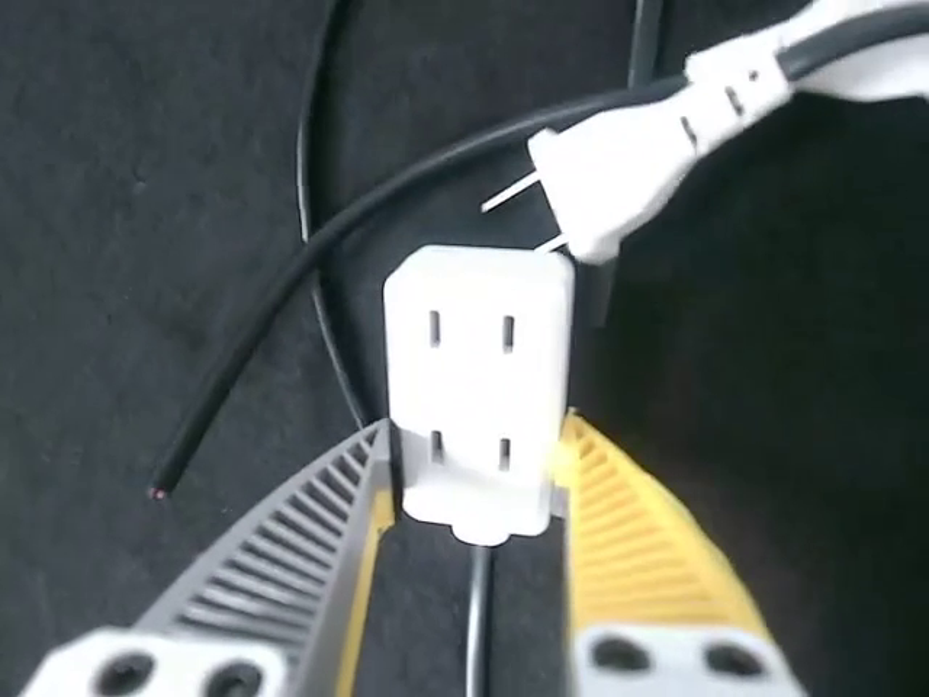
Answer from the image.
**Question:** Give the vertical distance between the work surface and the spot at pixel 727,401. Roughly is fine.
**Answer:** 0 centimeters

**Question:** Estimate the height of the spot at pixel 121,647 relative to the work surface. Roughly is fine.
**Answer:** 7 centimeters

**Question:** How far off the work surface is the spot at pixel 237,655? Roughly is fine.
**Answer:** 7 centimeters

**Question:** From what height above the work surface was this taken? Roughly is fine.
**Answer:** 13 centimeters

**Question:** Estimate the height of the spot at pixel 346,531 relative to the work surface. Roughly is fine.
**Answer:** 4 centimeters

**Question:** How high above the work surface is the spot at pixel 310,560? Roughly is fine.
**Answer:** 5 centimeters

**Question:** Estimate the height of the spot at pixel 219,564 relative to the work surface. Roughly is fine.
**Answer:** 6 centimeters

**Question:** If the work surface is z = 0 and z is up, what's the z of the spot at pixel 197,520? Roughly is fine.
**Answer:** 0 centimeters

